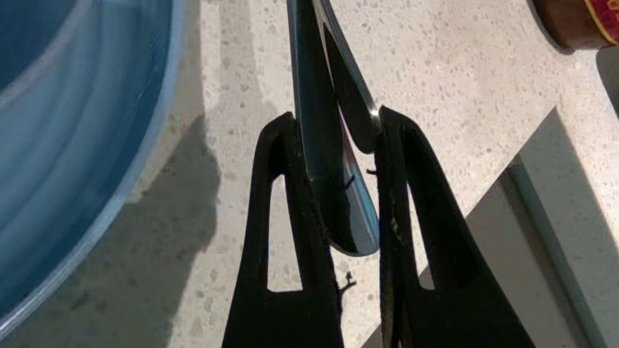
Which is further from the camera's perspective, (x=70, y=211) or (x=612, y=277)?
(x=612, y=277)

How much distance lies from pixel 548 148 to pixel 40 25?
0.315 metres

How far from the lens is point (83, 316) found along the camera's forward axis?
0.376 ft

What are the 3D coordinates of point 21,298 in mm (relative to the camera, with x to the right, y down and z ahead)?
(-54, 23, 98)

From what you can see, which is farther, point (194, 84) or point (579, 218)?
point (579, 218)

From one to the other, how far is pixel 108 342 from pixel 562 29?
1.047 feet

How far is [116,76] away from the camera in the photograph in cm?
12.2

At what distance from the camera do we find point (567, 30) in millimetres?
326

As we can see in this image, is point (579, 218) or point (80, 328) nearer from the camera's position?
point (80, 328)

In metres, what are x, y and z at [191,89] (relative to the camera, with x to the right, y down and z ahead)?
(-0.033, -0.023, 0.143)

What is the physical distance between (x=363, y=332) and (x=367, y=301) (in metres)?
0.010

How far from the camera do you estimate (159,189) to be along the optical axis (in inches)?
5.18

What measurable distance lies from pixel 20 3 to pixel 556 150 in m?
0.319

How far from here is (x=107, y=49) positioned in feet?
0.405

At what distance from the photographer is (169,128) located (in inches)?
5.35

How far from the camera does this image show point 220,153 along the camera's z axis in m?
0.146

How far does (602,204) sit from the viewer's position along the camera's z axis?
1.128 ft
